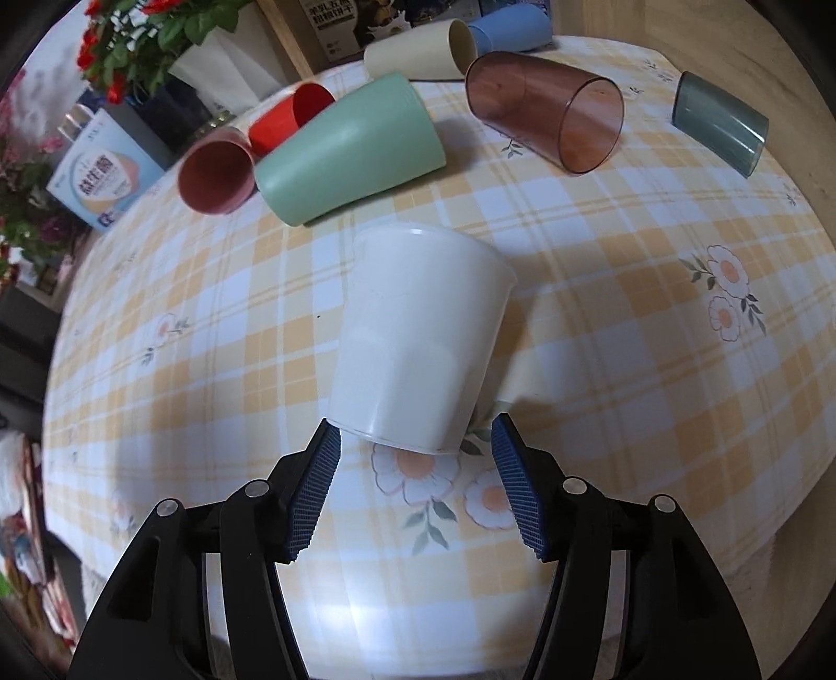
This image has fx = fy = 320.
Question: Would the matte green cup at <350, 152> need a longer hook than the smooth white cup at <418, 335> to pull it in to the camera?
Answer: Yes.

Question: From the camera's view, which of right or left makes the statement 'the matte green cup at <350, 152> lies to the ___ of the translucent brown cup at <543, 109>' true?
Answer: Left.

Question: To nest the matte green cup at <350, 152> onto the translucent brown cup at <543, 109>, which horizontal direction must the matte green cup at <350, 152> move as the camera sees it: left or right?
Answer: Right.

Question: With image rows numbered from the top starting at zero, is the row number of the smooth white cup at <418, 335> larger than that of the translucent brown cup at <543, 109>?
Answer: Yes.

